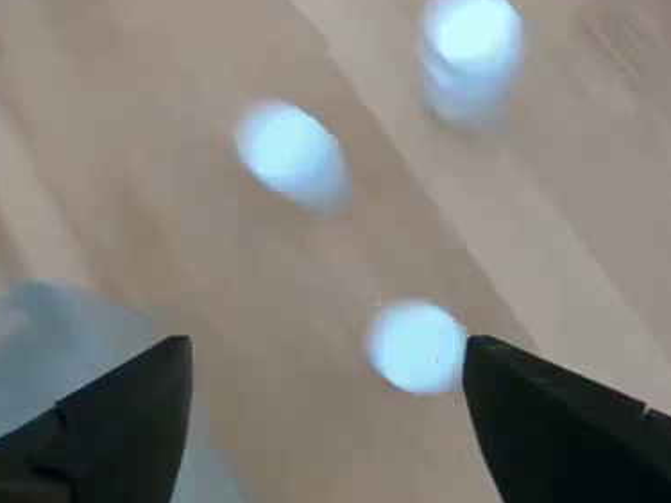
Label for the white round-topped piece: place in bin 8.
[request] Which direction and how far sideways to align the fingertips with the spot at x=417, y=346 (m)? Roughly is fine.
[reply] 0.05 to the right
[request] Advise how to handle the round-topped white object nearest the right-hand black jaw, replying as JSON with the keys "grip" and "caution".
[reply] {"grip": "close gently around its sides", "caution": "avoid knocking it with the jaw before grasping"}
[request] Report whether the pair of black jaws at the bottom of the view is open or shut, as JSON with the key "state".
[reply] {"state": "open"}
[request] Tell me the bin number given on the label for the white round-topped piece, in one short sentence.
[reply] It should go in bin 8.
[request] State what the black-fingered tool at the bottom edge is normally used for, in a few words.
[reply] Grasping and moving objects
